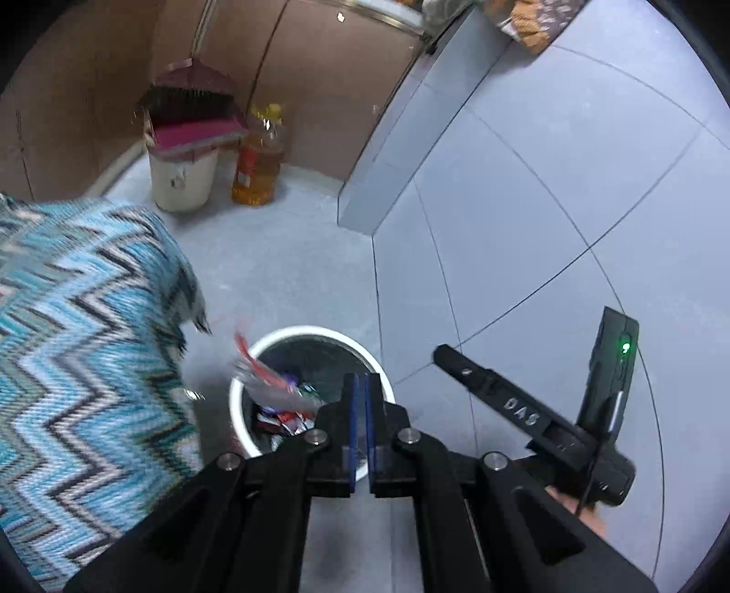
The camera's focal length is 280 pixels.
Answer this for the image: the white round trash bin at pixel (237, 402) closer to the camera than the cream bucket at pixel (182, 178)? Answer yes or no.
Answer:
Yes.
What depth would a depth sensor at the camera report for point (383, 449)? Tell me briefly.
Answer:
Judging by eye, point (383, 449) is 7.7 cm from the camera.
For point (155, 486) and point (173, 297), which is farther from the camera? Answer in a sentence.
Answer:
Of point (155, 486) and point (173, 297), the camera is farther from point (173, 297).
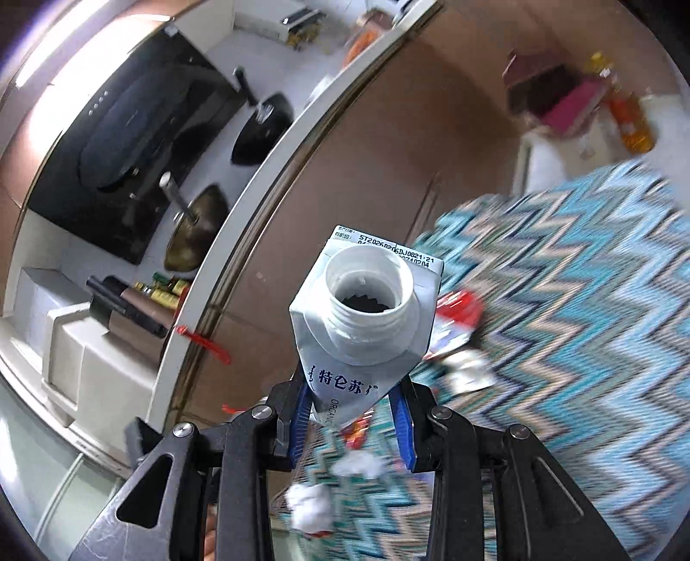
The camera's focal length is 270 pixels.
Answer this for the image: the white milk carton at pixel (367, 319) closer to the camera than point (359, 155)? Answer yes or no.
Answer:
Yes.
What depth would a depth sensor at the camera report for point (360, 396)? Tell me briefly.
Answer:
Judging by eye, point (360, 396) is 8.8 cm from the camera.
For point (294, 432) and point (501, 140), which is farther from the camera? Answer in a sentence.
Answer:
Of point (294, 432) and point (501, 140), the camera is farther from point (501, 140).
